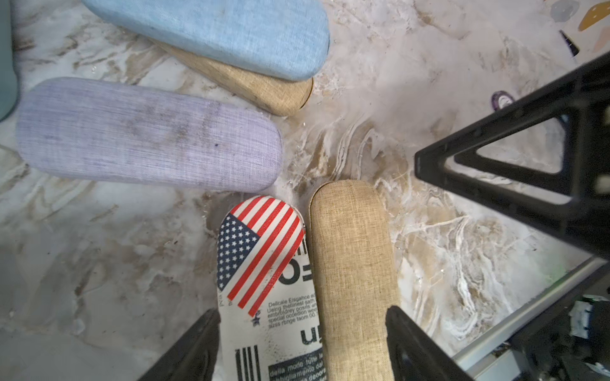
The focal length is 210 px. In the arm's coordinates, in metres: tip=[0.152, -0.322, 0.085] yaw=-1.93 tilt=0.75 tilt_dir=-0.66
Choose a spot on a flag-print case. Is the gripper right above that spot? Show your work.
Flag-print case: at (267, 307)
Where the gripper would land: (283, 299)
Offset right in the picture ≈ -0.009 m
Offset up in the picture ≈ -0.004 m
Picture right, in the arm's axes = (cos(yaw), sin(yaw)) = (cos(-1.93), sin(-1.93)) = (-0.352, -0.936)
Picture up, in the arm's axes = (-sin(yaw), cos(yaw)) = (0.936, -0.352)
Move = offset right × picture right + offset up × picture up = -0.009 × (-0.352, -0.936) + (-0.004) × (0.936, -0.352) = (-0.001, 0.010) m
Target = tip + move = (0.152, -0.322) + (-0.001, 0.010) = (0.151, -0.312) m
Distance to move = √((-0.001)² + 0.010²) = 0.010 m
Lined up (within 0.02 m)? 0.010 < 0.02, so yes
